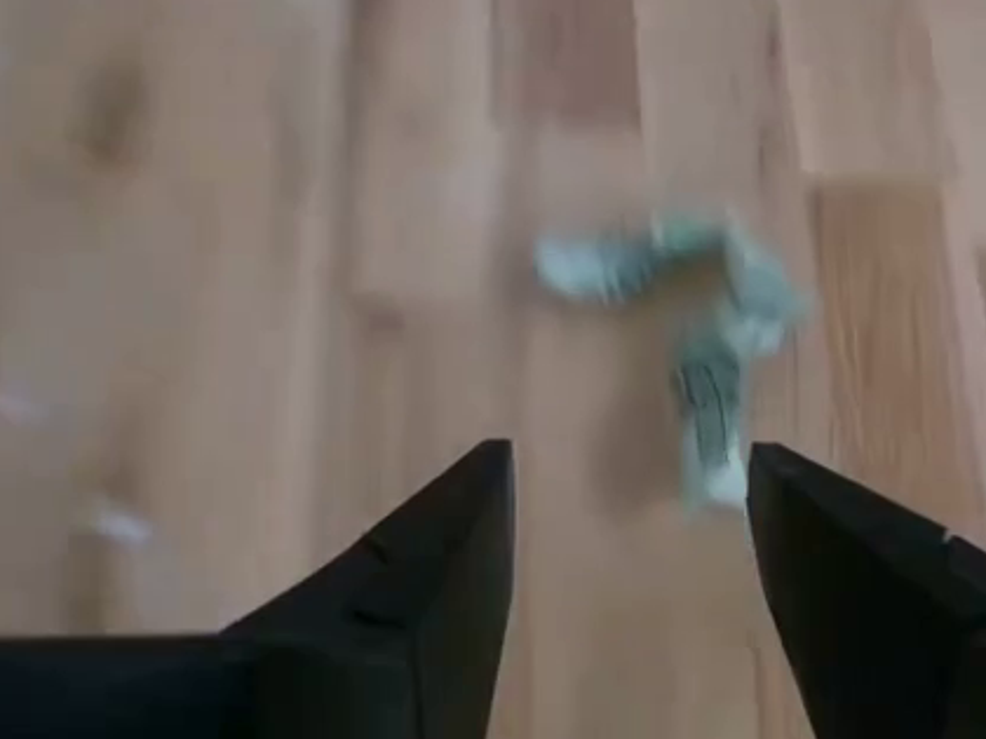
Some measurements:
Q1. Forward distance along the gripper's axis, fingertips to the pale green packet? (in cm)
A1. 9.7 cm.

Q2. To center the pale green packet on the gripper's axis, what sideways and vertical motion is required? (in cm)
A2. 0.3 cm left and 0.3 cm up.

